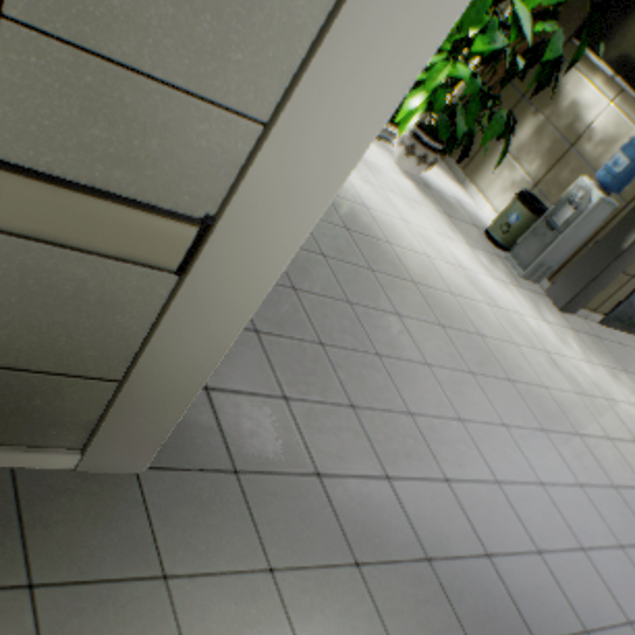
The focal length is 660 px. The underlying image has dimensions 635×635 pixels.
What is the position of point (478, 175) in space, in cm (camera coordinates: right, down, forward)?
(188, -160, 875)

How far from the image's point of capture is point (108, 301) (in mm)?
1952

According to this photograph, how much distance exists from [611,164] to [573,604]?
469cm

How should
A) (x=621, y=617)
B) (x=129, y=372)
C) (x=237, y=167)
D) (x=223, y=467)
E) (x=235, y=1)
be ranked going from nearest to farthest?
(x=235, y=1) < (x=237, y=167) < (x=129, y=372) < (x=223, y=467) < (x=621, y=617)

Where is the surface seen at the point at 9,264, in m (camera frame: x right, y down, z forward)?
(-0.82, -0.13, 1.73)

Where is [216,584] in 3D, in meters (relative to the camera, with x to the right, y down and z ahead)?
(-0.39, 1.04, 2.40)

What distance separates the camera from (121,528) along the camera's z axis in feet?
7.70

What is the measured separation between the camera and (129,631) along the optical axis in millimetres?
2052

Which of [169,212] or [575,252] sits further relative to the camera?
[575,252]

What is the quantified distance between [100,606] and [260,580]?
705mm

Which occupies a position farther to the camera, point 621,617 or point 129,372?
point 621,617

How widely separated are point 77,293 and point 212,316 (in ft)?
1.40

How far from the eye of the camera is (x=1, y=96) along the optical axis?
4.79ft

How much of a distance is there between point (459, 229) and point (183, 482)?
5483 mm

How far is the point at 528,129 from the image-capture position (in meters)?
8.36

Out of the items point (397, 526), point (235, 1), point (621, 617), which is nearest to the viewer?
point (235, 1)

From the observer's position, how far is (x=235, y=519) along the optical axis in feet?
8.88

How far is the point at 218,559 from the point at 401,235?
4.37m

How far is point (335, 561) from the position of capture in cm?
286

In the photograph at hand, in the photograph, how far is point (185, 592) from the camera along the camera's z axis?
2.30m

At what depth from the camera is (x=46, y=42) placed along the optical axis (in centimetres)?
143

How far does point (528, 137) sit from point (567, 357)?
2910 millimetres

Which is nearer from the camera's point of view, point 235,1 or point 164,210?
point 235,1
